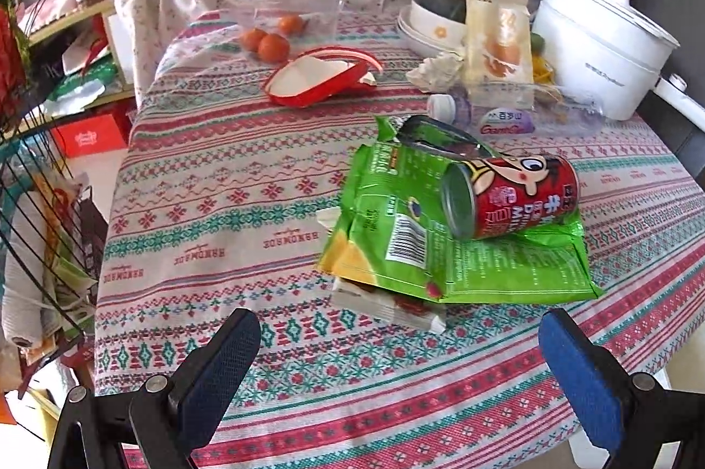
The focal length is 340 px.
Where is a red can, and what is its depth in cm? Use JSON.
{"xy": [509, 194], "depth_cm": 19.5}
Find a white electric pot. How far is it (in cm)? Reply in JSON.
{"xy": [602, 47], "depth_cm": 35.0}
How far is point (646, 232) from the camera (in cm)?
30.5
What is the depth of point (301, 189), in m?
0.265
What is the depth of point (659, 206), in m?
0.342
